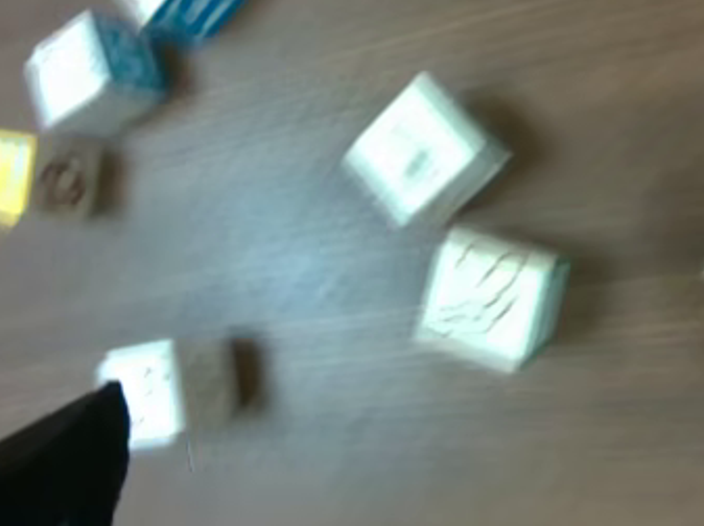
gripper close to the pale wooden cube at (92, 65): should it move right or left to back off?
Right
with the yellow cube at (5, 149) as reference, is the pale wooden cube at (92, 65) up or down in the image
Up
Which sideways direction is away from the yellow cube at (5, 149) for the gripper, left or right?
Right
